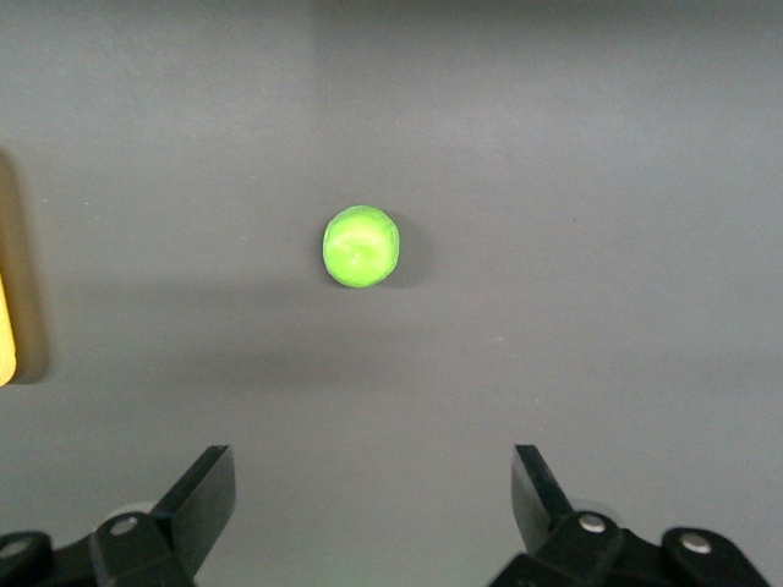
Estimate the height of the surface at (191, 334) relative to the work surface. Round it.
~0 centimetres
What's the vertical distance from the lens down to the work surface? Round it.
~49 centimetres
